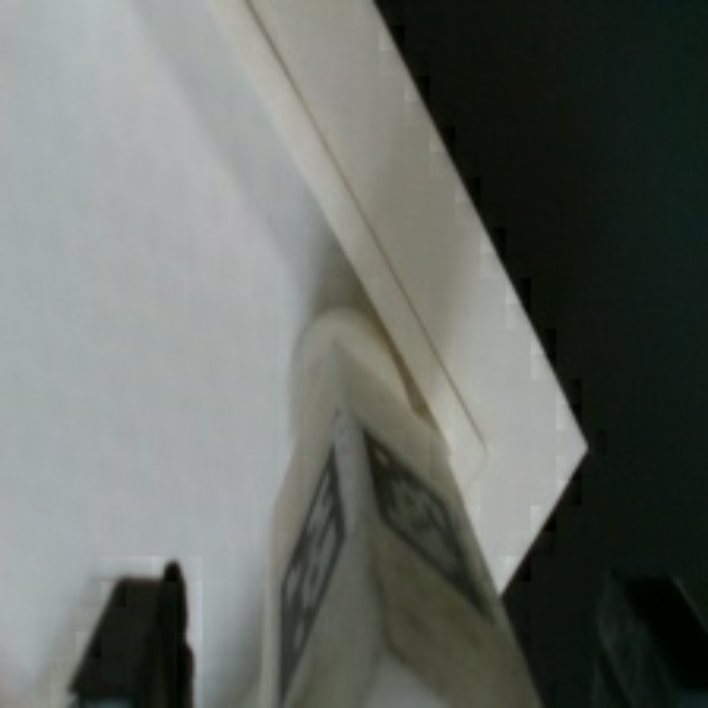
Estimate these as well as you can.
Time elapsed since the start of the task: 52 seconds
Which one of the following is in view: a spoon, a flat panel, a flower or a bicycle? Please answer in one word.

Panel

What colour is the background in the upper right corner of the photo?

Very dark, nearly black

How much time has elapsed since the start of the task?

52 seconds

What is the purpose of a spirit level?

A spirit level is used to check whether a surface is horizontal or vertical.

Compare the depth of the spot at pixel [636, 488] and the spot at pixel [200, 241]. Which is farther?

the spot at pixel [636, 488]

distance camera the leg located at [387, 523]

about 7.7 cm

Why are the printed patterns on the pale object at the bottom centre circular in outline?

The printed patterns are not circular; they have four-sided outlines.

